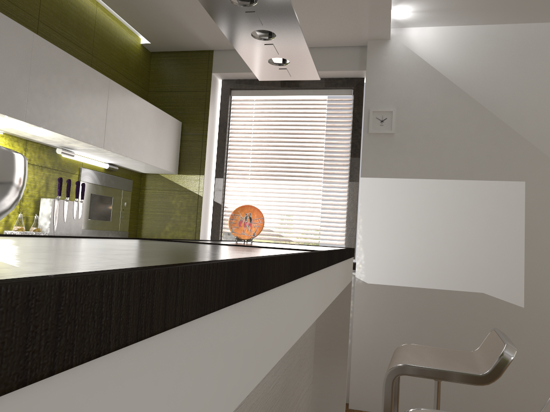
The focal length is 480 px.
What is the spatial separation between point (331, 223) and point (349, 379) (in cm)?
117

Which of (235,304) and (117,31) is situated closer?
(235,304)

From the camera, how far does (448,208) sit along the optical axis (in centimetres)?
331

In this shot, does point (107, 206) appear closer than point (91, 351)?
No

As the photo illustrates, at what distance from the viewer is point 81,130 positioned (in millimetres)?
2643

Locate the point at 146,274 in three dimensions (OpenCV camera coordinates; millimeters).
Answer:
(-97, 52, 360)

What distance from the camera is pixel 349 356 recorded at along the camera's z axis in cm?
348

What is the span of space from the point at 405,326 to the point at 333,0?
222 centimetres

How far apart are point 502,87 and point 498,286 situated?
137 centimetres

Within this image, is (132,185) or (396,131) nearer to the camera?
(396,131)

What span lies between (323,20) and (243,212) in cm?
162

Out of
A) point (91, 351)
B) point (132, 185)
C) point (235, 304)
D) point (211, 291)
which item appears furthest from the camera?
point (132, 185)

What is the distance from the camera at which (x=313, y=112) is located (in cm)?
388

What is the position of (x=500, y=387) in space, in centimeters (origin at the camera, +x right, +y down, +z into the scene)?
(149, 120, 314)

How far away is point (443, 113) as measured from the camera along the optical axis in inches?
132

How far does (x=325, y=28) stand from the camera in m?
3.38

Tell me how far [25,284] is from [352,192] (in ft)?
11.7

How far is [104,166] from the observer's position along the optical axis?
3385mm

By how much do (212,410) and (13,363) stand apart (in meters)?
0.34

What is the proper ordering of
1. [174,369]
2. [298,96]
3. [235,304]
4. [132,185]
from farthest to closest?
1. [298,96]
2. [132,185]
3. [235,304]
4. [174,369]

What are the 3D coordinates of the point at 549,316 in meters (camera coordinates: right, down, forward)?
(1.80, 0.72, 3.11)

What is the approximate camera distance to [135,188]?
153 inches

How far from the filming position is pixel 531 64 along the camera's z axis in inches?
128
